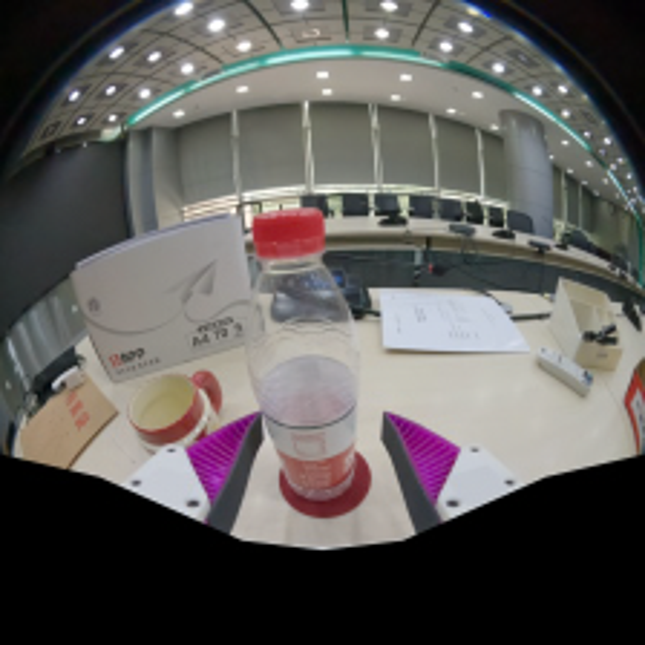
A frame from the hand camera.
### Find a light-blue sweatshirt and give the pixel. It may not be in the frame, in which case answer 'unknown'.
unknown

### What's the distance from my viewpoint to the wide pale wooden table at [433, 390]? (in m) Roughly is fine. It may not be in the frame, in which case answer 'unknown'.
Approx. 0.3 m

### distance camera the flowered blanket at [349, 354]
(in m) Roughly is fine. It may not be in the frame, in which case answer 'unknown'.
unknown

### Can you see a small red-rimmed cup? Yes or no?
Yes

